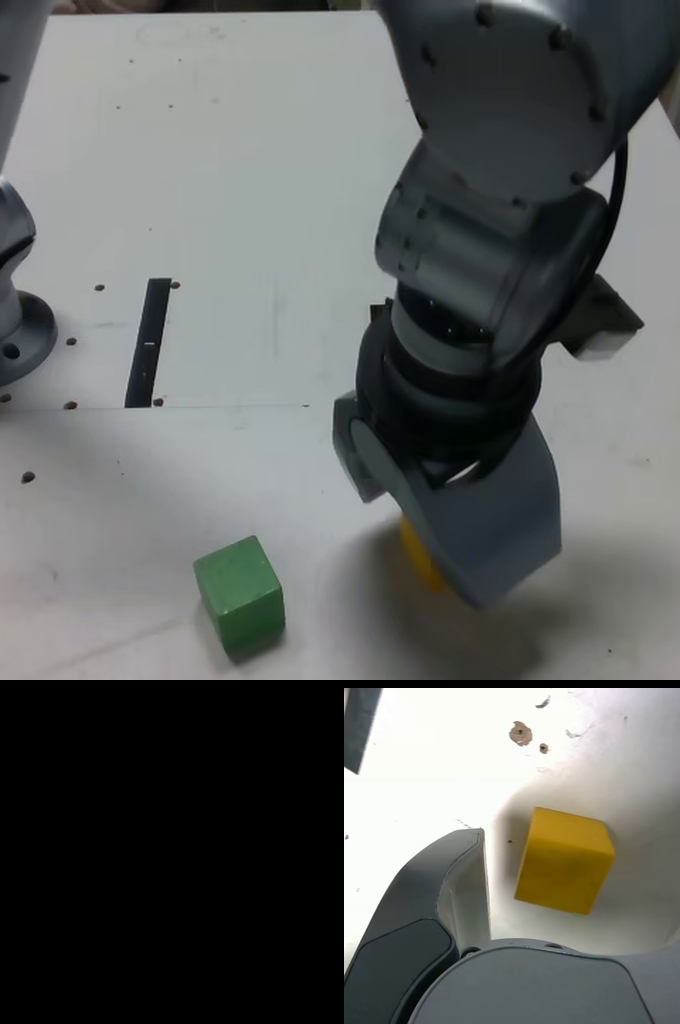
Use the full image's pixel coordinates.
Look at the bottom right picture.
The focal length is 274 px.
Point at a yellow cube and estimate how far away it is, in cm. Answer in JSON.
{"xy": [564, 868], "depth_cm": 13.3}
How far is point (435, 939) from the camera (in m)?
0.070
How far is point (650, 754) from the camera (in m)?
0.135
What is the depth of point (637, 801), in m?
0.147
